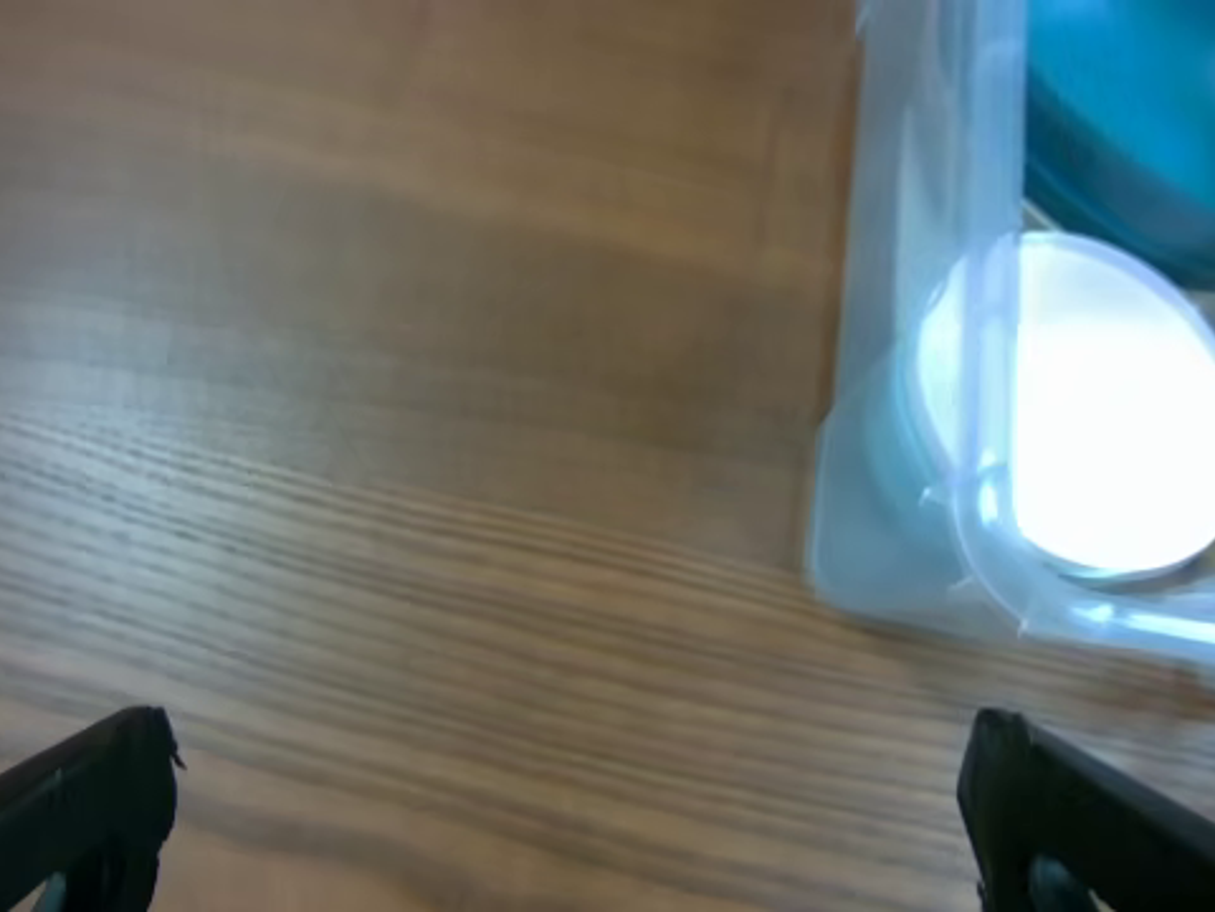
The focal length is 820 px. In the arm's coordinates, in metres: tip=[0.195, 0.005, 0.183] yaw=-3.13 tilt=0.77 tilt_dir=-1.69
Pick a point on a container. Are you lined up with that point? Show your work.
Container: at (922, 558)
Spot straight below the gripper: (492, 727)
Gap right in the picture: about 0.140 m
Gap up in the picture: about 0.055 m
Picture right, in the arm's axes = (cos(yaw), sin(yaw)) = (cos(-3.13), sin(-3.13)) = (-1.000, -0.012)
Picture up, in the arm's axes = (-sin(yaw), cos(yaw)) = (0.012, -1.000)
Move = gap right * picture right + gap up * picture up = 0.140 * (-1.000, -0.012) + 0.055 * (0.012, -1.000) = (-0.139, -0.057) m
New position = tip + move = (0.195, 0.005) + (-0.139, -0.057) = (0.056, -0.052) m
Distance to move = sqrt((-0.139)^2 + (-0.057)^2) = 0.150 m
Lined up (within 0.02 m)? 0.150 >= 0.02, so no
